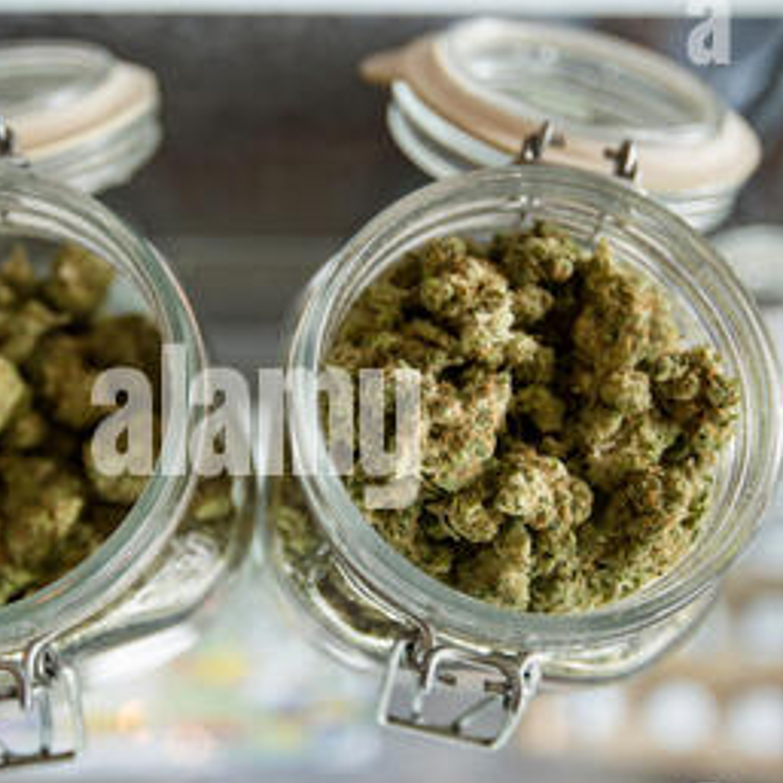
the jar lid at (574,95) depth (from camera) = 32 centimeters
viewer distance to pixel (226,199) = 41 centimeters
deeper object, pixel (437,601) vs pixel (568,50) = pixel (568,50)
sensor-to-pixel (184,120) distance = 39 centimeters
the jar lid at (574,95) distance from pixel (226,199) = 12 centimeters
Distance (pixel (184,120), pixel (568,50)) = 12 centimeters
